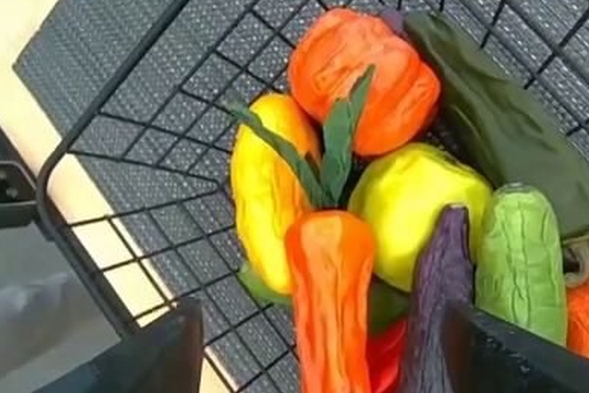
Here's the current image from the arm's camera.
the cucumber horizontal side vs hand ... right
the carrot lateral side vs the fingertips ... right
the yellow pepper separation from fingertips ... 15.5 centimetres
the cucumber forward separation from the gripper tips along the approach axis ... 7.0 centimetres
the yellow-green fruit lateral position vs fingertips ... 5.1 centimetres to the right
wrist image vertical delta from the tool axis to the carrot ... 6.3 centimetres down
